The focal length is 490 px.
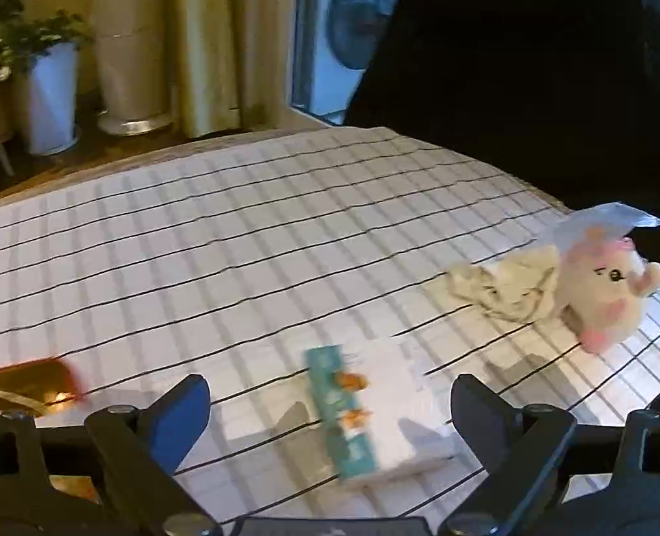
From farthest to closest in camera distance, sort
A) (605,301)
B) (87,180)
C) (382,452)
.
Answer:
(87,180), (605,301), (382,452)

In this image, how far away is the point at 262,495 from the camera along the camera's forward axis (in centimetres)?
29.8

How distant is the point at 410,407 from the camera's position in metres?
0.34

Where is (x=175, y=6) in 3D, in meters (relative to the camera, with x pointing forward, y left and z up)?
(1.370, 0.508, 0.858)

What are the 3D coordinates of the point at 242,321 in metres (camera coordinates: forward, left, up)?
(0.416, 0.076, -0.046)

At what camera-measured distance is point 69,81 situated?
145.6cm

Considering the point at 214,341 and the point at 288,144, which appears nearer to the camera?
the point at 214,341

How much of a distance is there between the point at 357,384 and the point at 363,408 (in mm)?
20

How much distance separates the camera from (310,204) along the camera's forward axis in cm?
55.9

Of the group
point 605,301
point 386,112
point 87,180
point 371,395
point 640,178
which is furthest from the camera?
point 386,112

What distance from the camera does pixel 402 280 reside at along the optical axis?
1.543ft

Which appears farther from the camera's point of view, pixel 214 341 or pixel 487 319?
pixel 487 319

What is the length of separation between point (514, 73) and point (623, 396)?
1.720 ft

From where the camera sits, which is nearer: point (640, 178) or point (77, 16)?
point (640, 178)

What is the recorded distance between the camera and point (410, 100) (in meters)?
0.80

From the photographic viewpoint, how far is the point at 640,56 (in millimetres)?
595

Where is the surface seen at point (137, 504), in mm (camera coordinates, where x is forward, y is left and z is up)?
(62, 28, -35)

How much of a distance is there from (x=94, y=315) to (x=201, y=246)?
0.444 feet

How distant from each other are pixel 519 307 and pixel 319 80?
5.247 feet

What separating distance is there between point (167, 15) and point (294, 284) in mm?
1436

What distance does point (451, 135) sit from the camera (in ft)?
2.45

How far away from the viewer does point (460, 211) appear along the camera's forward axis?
57.4 cm

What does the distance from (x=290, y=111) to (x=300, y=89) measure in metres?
0.16
